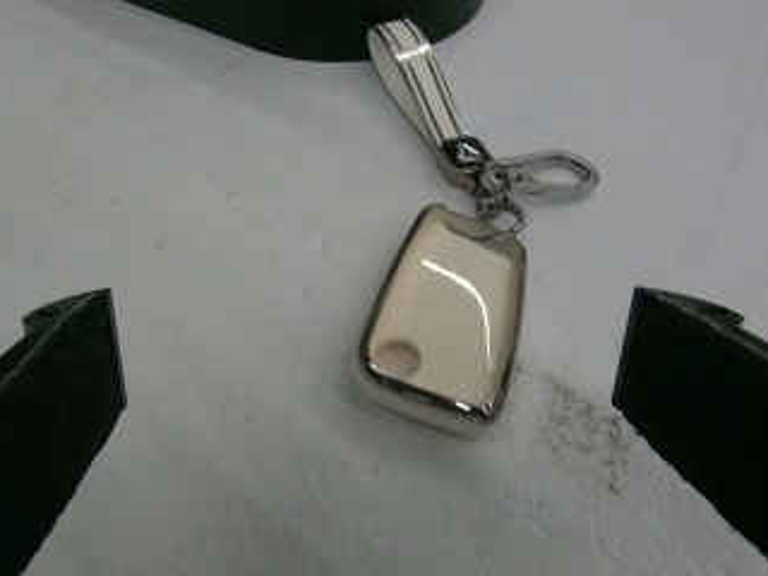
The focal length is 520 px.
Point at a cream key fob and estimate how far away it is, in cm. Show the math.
Location: (438, 346)
Edges: (380, 294), (515, 345)
Size in the image = √((515 - 380)² + (345 - 294)²) = 144 px
Physical size ≈ 3.9 cm
Depth = focal length × physical size / size in the image = 520 × 3.9 / 144 = 14.1 cm
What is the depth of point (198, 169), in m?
0.202
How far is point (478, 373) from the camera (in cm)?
13.8
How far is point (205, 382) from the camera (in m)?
0.150
